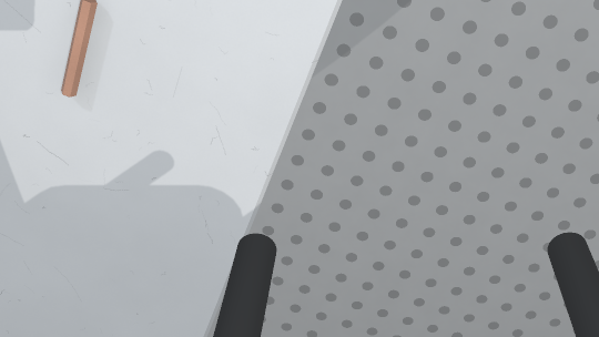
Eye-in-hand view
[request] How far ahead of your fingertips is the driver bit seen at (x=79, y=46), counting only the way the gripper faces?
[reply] about 0.115 m
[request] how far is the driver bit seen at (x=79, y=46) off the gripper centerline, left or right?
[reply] 0.132 m left
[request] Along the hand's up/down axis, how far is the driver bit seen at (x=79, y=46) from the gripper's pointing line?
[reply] 0.011 m up
